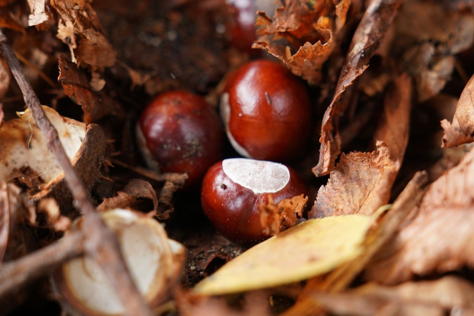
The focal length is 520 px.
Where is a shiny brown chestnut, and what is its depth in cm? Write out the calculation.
Location: (245, 195)
Edge pixels: (206, 215), (293, 169)
Size in the image = sqrt((293 - 206)^2 + (215 - 169)^2) = 98 px
True size: about 2.9 cm
Depth = focal length * true size / size in the image = 520 * 2.9 / 98 = 15.4 cm
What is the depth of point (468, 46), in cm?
17.7
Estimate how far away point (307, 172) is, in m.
0.178
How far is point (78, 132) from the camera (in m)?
0.155
